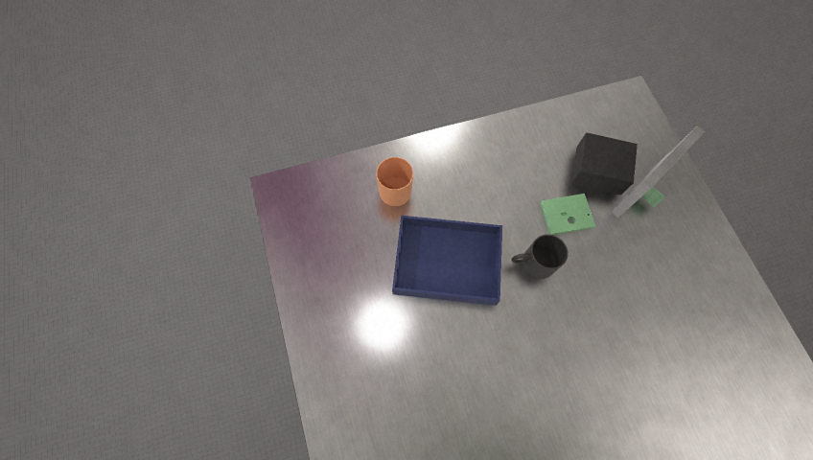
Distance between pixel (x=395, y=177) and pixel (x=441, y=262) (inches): 10 inches
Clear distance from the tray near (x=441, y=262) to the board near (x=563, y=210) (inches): 5 inches
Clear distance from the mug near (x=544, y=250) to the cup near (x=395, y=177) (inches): 12 inches
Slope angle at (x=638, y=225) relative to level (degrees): 0 deg
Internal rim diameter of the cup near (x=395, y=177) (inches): 3 inches
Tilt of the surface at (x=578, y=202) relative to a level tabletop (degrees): 0 deg
